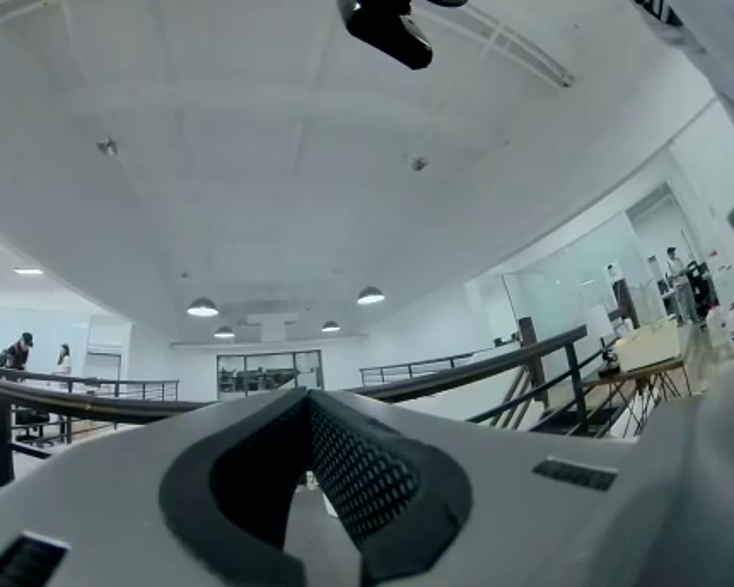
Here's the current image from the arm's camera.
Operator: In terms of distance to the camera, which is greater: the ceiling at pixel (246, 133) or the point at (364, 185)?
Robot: The point at (364, 185)
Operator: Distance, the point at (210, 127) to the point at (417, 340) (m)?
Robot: 5.51 meters
